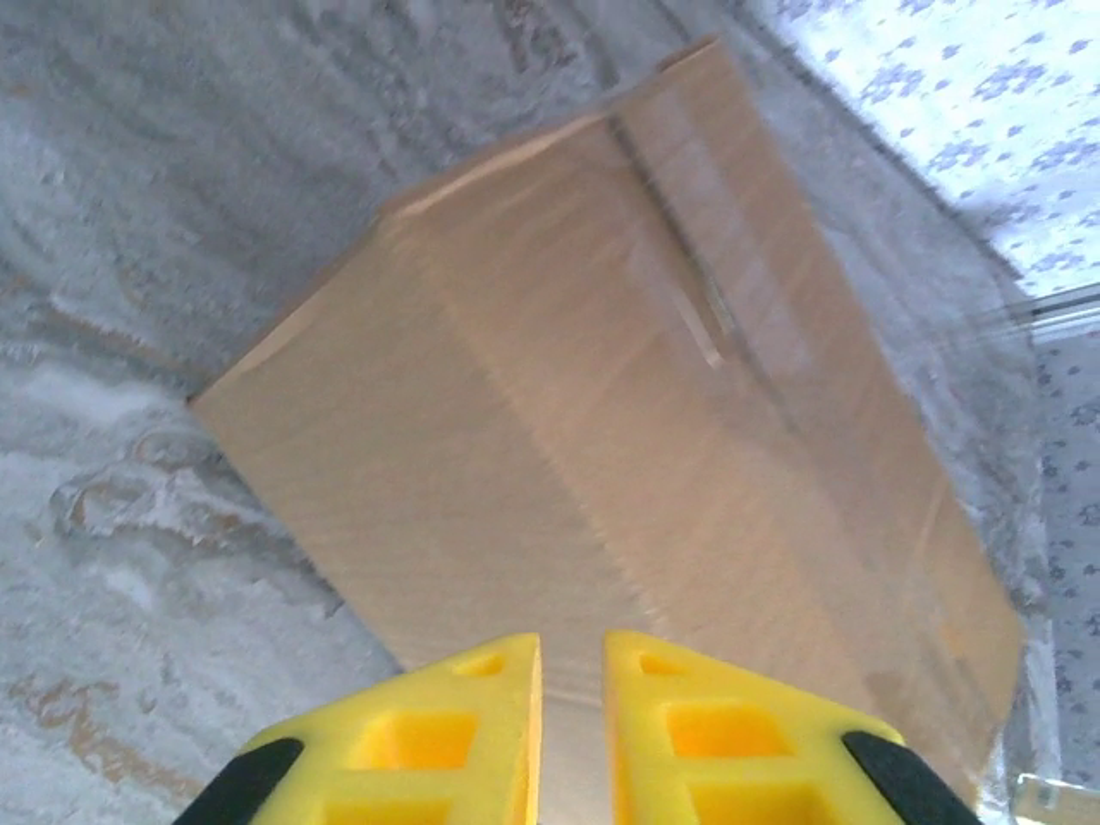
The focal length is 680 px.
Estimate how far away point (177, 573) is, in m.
0.231
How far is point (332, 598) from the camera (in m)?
0.261
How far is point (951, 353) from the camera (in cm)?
62.1
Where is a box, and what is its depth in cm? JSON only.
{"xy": [586, 399], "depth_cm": 13.1}
